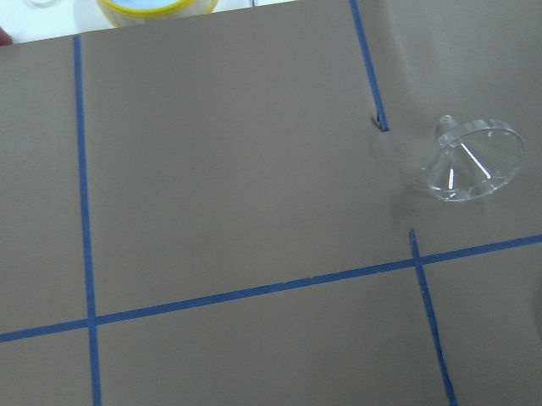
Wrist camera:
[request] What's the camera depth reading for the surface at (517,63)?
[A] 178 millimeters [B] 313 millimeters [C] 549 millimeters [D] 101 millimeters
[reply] [C]
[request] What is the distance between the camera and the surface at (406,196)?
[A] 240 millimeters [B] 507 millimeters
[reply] [B]
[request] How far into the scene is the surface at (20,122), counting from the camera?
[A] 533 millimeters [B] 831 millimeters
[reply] [A]
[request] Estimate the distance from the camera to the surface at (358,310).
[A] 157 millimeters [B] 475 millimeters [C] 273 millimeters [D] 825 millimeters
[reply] [B]
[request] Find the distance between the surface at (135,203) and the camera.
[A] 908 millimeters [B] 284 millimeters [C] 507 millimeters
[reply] [C]
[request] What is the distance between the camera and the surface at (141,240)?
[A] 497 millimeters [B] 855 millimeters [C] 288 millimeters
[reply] [A]
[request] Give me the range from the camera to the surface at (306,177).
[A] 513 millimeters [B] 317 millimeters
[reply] [A]
